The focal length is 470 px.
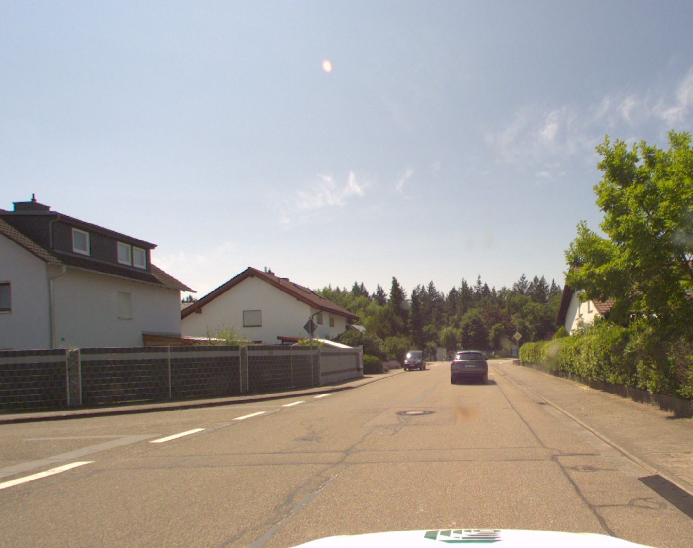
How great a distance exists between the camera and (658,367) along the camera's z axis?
9.82 m

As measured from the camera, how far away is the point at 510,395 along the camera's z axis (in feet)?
48.6

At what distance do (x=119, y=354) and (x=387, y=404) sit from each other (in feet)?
31.8

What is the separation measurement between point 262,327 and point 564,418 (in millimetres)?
31640

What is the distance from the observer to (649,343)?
955cm

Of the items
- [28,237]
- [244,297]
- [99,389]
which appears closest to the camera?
[99,389]

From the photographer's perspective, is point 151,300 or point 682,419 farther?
point 151,300

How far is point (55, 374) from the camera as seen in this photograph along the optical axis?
682 inches

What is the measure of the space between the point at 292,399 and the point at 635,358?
11437mm

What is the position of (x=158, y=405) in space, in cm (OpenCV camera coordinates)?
(-564, 415, 1604)

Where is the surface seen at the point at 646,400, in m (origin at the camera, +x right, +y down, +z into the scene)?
(7.68, 3.11, 10.42)

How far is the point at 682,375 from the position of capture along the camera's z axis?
8428mm

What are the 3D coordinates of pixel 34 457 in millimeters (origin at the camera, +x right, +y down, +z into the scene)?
(-4554, 2807, 8053)

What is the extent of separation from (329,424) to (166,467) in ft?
12.6

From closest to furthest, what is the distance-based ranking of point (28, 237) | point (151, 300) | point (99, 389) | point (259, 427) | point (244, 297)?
point (259, 427)
point (99, 389)
point (28, 237)
point (151, 300)
point (244, 297)

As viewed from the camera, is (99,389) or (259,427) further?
(99,389)

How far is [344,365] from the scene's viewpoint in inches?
1119

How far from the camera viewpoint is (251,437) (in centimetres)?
881

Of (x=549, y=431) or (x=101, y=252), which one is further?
(x=101, y=252)

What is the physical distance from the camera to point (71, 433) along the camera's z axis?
10384 mm

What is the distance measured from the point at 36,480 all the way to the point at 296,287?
3702cm

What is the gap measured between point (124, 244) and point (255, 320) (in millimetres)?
12445

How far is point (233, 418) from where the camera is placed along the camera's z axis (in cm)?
1153
